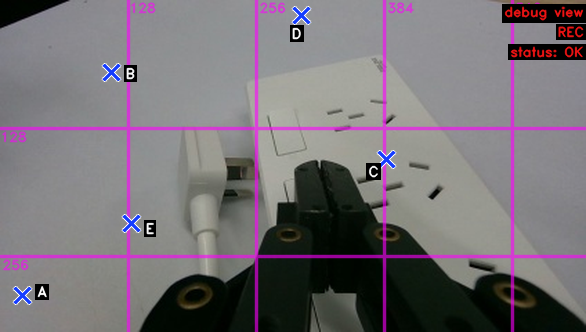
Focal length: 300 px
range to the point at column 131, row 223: 5.9 inches.
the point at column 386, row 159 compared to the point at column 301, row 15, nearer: The point at column 386, row 159.
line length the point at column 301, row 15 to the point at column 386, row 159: 7.9 inches.
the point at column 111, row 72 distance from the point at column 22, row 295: 7.0 inches.
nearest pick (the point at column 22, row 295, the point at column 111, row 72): The point at column 22, row 295.
